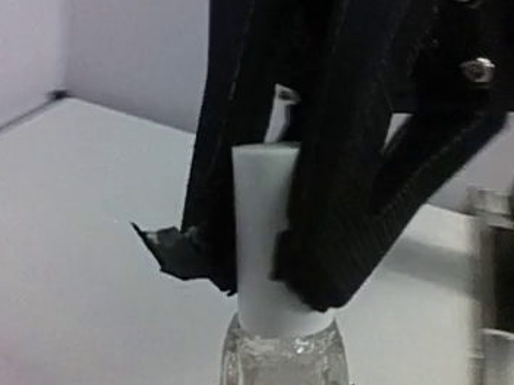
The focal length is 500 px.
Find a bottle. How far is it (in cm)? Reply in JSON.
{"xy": [283, 368], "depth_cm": 7.8}
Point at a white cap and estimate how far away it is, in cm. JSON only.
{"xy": [274, 311], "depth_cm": 7.7}
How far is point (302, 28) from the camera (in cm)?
11.5
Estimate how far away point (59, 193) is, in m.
0.587
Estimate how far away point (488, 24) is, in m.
0.109
